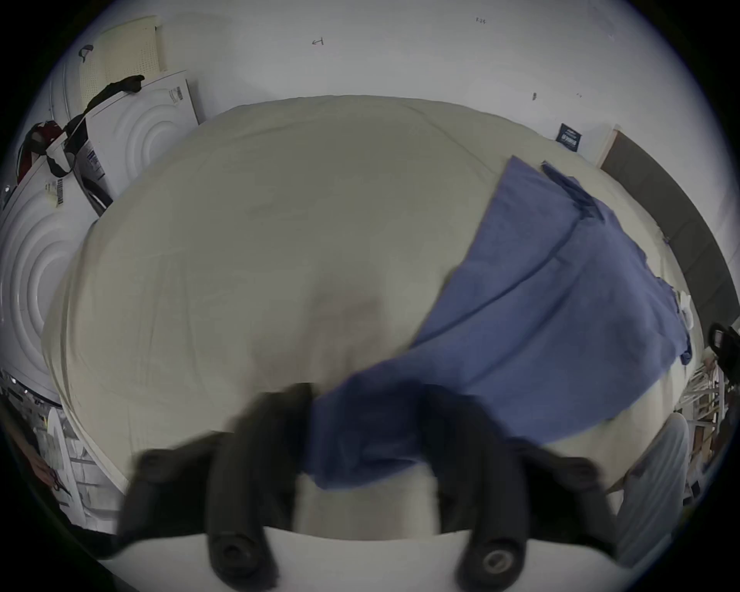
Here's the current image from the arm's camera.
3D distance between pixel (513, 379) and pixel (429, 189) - 19.5 cm
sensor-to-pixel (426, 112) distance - 42.4 cm
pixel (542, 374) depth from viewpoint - 12.0 cm
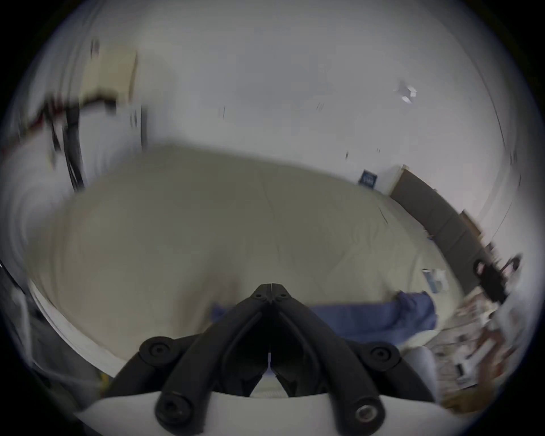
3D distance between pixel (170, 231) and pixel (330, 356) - 40.4 cm
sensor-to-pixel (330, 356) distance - 4.3 cm
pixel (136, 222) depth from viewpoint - 32.2 cm
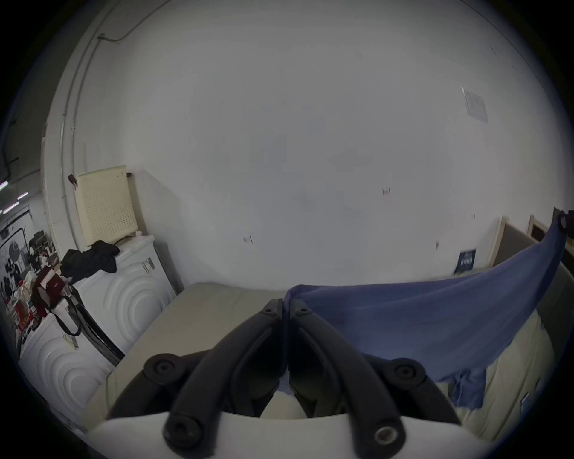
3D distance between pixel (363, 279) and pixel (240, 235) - 65.2 cm
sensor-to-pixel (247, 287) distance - 91.0 cm
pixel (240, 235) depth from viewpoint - 80.7 cm
